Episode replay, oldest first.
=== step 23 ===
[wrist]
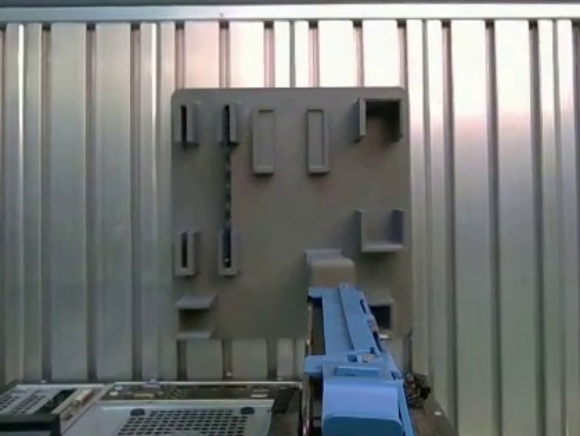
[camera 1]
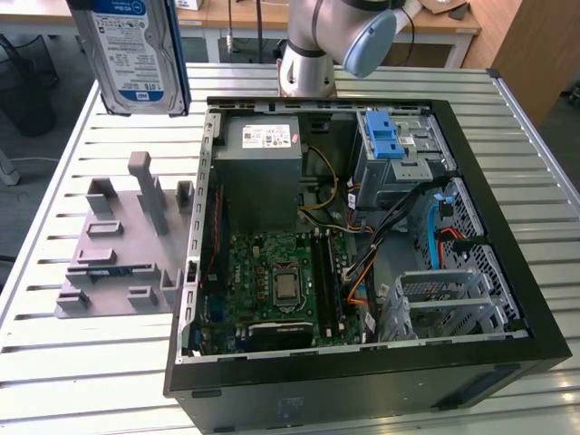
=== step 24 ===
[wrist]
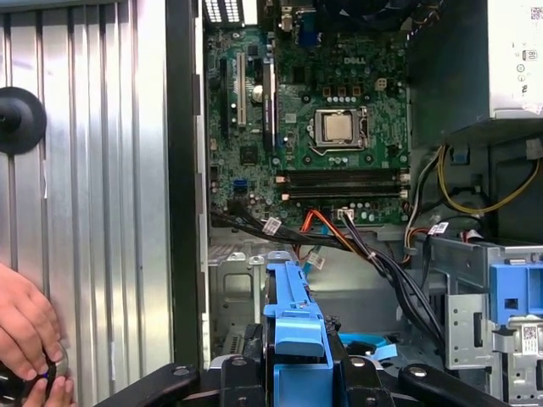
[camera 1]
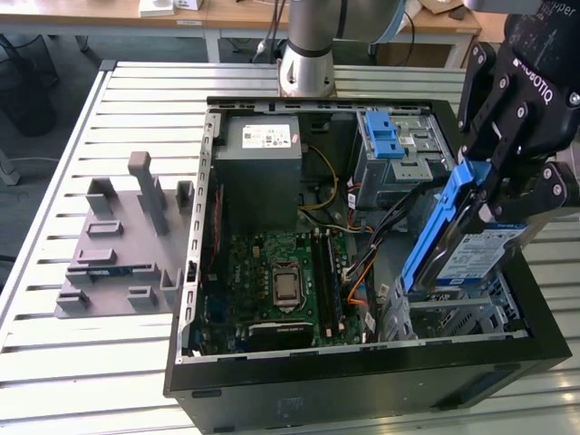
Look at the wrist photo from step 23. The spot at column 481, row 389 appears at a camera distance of 0.488 m.
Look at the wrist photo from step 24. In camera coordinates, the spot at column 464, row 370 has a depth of 0.286 m.
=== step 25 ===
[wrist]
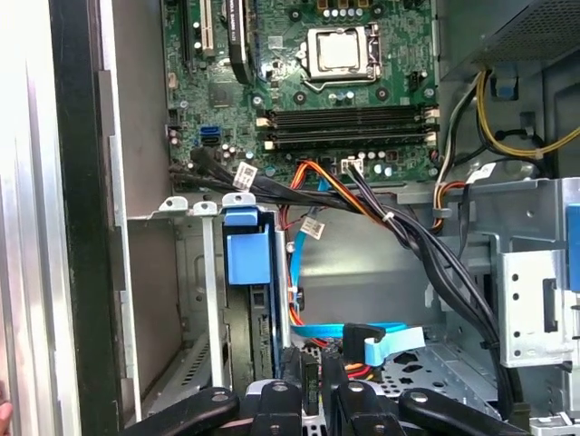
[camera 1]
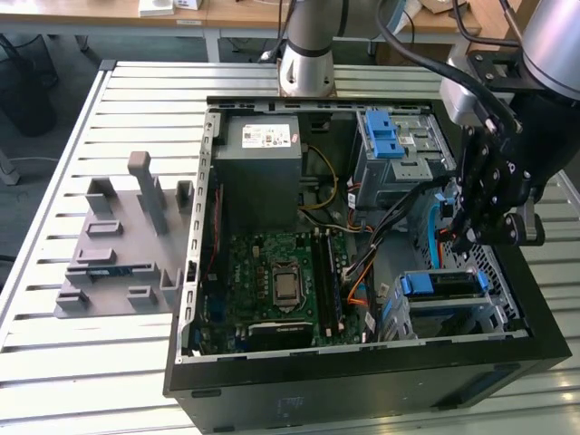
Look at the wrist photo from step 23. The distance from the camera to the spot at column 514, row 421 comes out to 0.488 m.
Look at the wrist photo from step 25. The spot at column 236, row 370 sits 0.195 m from the camera.
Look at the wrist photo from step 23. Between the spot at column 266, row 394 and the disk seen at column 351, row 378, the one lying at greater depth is the spot at column 266, row 394.
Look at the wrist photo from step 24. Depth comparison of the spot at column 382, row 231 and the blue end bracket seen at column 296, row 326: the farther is the spot at column 382, row 231.
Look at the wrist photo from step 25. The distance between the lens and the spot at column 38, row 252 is 0.343 m.
